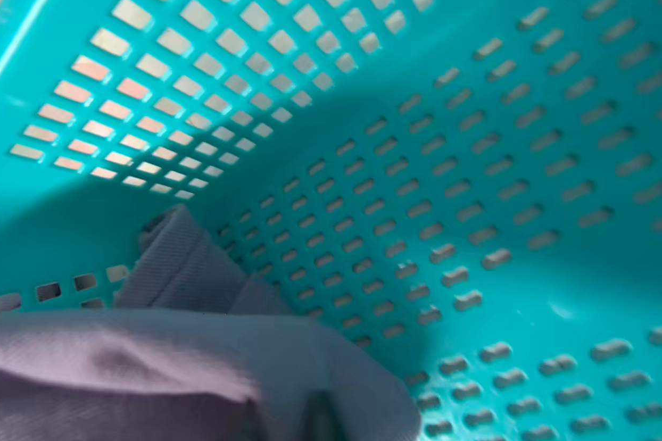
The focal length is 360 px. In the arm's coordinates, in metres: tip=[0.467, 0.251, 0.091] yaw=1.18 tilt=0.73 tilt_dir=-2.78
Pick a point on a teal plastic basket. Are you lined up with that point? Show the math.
Teal plastic basket: pixel (443, 82)
Spot straight below the gripper: (363, 333)
Error right in the picture ~ 0.034 m
Error up in the picture ~ 0.095 m
Picture right, in the arm's axes = (cos(yaw), sin(yaw)) = (cos(1.18), sin(1.18)) = (0.381, 0.925)
Picture up, in the arm's axes = (-sin(yaw), cos(yaw)) = (-0.925, 0.381)
Move = error right * picture right + error up * picture up = 0.034 * (0.381, 0.925) + 0.095 * (-0.925, 0.381) = (-0.075, 0.068) m
Target = tip + move = (0.467, 0.251) + (-0.075, 0.068) = (0.392, 0.319) m
Length of the move = sqrt((-0.075)**2 + 0.068**2) = 0.101 m
Lined up (within 0.02 m)? 0.101 >= 0.02, so no
